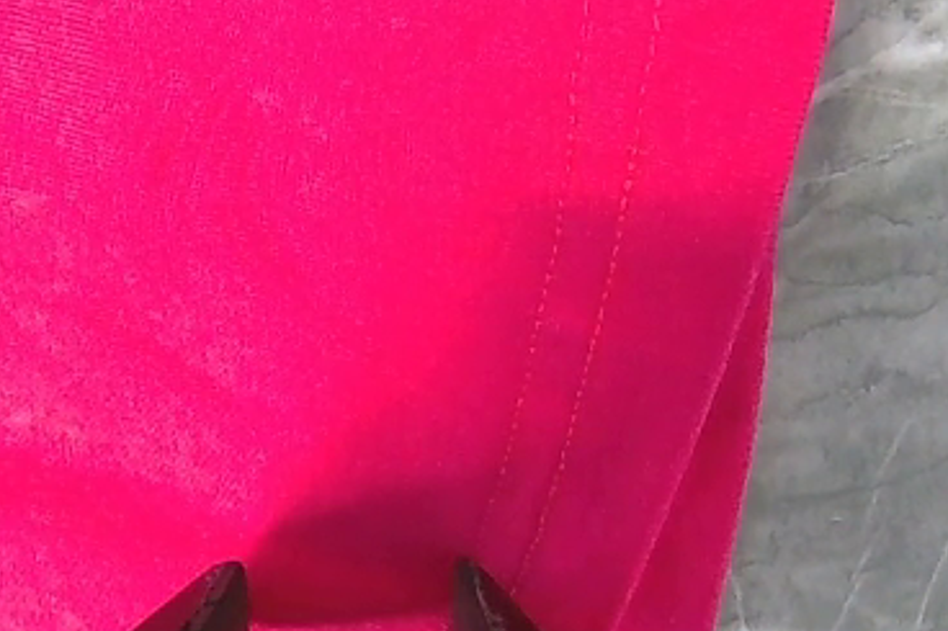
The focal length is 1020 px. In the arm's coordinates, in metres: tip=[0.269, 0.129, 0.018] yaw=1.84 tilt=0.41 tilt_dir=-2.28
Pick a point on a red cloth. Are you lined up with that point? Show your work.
Red cloth: at (37, 243)
Going straight down, the gripper lands at: (345, 589)
Offset right in the image ~ -0.035 m
Offset up in the image ~ 0.052 m
Image right, in the arm's axes = (cos(yaw), sin(yaw)) = (cos(1.84), sin(1.84)) = (-0.266, 0.964)
Image up, in the arm's axes = (-sin(yaw), cos(yaw)) = (-0.964, -0.266)
Move = offset right * image right + offset up * image up = -0.035 * (-0.266, 0.964) + 0.052 * (-0.964, -0.266) = (-0.041, -0.048) m
Target = tip + move = (0.269, 0.129) + (-0.041, -0.048) = (0.228, 0.081) m
Length of the move = sqrt((-0.041)**2 + (-0.048)**2) = 0.063 m
Lined up (within 0.02 m)? 0.063 >= 0.02, so no
